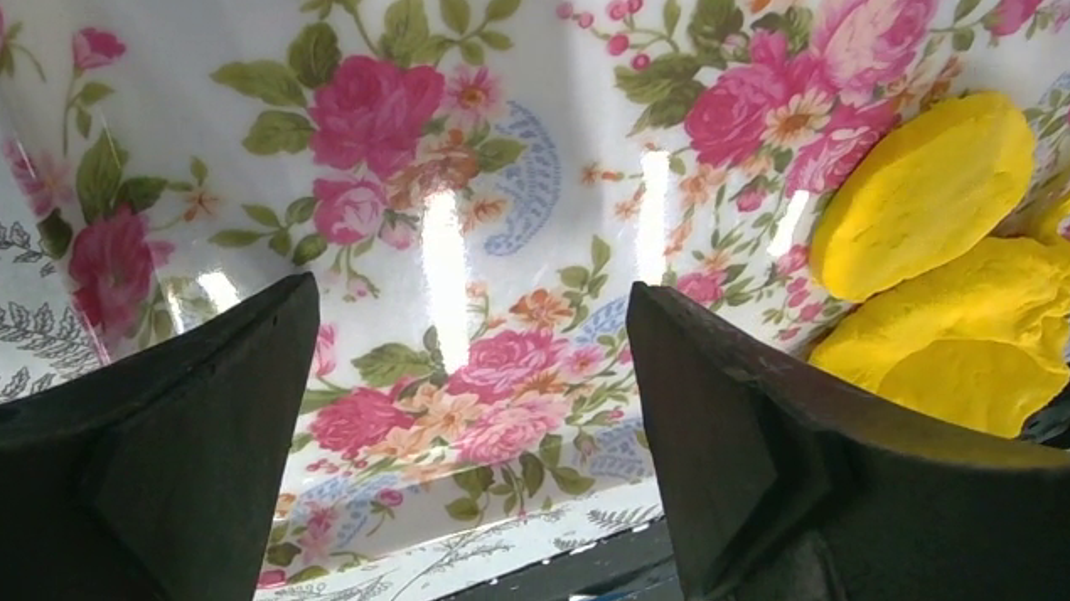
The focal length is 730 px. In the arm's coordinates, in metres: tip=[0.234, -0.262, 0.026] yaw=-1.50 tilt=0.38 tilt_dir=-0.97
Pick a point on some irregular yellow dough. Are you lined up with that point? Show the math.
Irregular yellow dough: at (974, 322)
Going straight down, the gripper lands at: (448, 257)
Error right in the image ≈ 0.164 m
Error up in the image ≈ -0.060 m
Image right, in the arm's axes = (cos(yaw), sin(yaw)) = (cos(-1.50), sin(-1.50)) = (0.071, -0.997)
Image up, in the arm's axes = (-sin(yaw), cos(yaw)) = (0.997, 0.071)
Move = error right × image right + error up × image up = 0.164 × (0.071, -0.997) + (-0.060) × (0.997, 0.071) = (-0.048, -0.168) m
Goal = tip + move = (0.234, -0.262) + (-0.048, -0.168) = (0.186, -0.430) m
Length of the move = √((-0.048)² + (-0.168)²) = 0.175 m
Lined up (within 0.02 m)? 0.175 ≥ 0.02, so no
